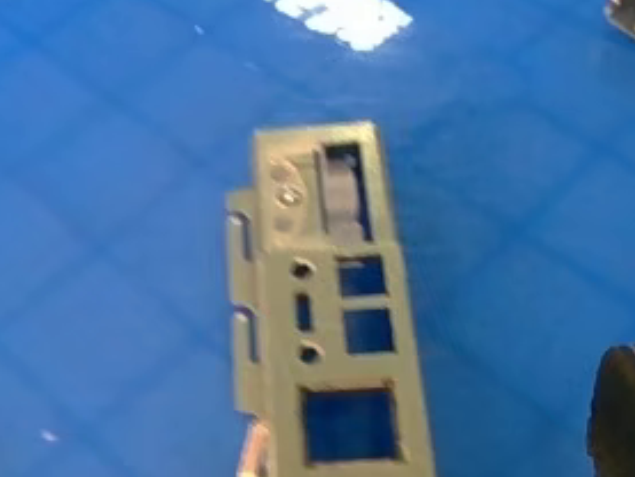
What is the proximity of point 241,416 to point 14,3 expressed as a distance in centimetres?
13.9

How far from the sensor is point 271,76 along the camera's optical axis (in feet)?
0.814

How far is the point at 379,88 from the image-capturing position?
0.245m

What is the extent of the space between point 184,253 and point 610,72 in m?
0.110

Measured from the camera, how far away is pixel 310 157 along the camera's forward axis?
0.205 metres

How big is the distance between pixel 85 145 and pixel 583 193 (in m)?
0.114

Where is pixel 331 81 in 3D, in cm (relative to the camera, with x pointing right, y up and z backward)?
(0.3, 3.7, -24.7)

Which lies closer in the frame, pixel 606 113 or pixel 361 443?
pixel 361 443

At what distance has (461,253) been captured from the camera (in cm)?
21.6

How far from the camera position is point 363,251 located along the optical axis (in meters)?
0.189

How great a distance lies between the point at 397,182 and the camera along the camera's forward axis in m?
0.228

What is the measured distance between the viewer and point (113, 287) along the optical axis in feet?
0.695

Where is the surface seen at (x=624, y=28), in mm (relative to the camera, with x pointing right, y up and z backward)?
(73, 50, -252)

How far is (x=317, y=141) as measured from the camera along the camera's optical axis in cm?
20.8

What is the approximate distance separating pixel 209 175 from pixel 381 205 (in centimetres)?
5.0

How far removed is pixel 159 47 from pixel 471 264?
0.099 metres

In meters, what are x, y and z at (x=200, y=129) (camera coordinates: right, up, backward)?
(-0.028, 0.025, -0.238)

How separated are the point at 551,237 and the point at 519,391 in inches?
1.51

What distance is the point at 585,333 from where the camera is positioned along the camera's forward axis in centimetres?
20.4
